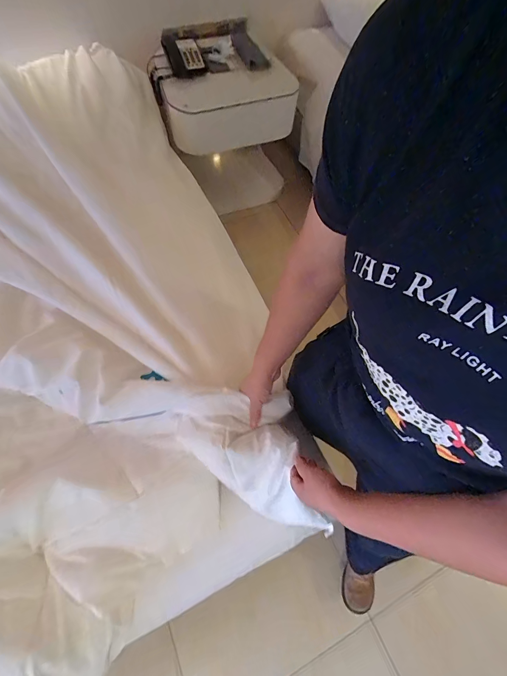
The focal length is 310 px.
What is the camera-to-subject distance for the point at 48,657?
52.8cm

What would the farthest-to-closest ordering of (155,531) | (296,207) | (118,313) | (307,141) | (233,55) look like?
(296,207)
(307,141)
(233,55)
(118,313)
(155,531)

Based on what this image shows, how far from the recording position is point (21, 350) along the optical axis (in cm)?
64.6

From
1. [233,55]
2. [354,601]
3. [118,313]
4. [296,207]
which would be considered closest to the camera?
[118,313]

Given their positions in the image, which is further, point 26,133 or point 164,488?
point 26,133

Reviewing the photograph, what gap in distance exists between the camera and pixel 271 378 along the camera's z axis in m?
0.582

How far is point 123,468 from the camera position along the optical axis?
2.104ft

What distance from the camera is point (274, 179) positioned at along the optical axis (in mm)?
1555

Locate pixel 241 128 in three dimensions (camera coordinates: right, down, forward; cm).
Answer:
(-4.8, -84.0, 125.9)

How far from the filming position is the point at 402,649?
107.1 cm

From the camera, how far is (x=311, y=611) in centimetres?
102.7

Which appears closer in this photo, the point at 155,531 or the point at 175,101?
the point at 155,531

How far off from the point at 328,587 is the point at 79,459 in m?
0.941

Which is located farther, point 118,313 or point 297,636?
point 297,636

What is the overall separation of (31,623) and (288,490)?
0.493 meters

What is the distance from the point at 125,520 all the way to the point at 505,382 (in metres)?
0.646

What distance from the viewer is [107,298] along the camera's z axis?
79.8 centimetres

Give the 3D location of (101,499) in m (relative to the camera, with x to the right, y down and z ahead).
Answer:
(-0.285, 0.302, 0.590)

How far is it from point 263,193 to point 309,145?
0.302 m

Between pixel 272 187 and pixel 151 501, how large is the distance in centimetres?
147.2

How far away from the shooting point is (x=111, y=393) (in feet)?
2.080

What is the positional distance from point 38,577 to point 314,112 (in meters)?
1.794

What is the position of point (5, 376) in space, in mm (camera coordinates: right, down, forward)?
(-504, 77, 638)
